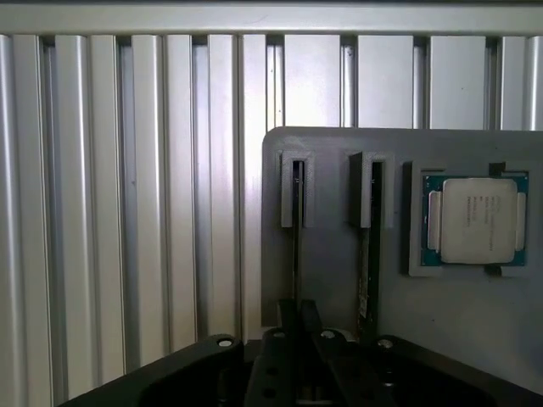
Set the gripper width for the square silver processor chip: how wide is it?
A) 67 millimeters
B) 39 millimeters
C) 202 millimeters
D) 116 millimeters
B)
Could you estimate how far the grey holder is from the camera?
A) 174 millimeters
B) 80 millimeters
A)
